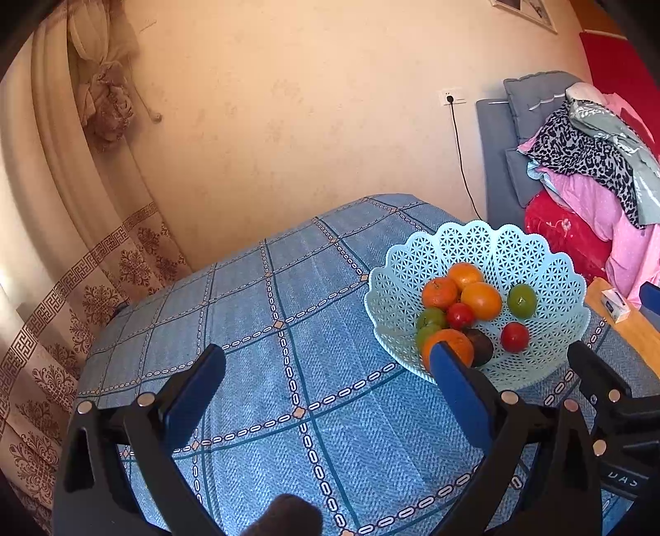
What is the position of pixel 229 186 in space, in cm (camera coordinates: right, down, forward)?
(-42.4, -37.5, 100.3)

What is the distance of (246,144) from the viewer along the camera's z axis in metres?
0.93

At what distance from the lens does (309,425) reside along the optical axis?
7.91 inches

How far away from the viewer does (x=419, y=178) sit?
3.878 feet

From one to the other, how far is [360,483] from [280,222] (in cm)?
109.7

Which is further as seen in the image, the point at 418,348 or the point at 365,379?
the point at 365,379

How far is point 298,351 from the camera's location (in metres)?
0.27

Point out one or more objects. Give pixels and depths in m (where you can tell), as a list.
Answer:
- blue checked tablecloth [289, 313]: 0.330 m
- pale blue lattice basket [532, 243]: 0.212 m
- curtain [83, 247]

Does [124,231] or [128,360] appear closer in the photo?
[128,360]

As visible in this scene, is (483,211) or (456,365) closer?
(456,365)

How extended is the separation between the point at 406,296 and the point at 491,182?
1418mm

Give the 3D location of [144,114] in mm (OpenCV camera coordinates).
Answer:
(-788, -687, 721)

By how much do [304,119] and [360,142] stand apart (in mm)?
273

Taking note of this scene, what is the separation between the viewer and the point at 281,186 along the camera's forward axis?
1.06m

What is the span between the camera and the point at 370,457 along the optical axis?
16.2 centimetres

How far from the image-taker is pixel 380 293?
244mm

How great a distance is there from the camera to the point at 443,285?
0.766 ft

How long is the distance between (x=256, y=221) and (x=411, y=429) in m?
1.08
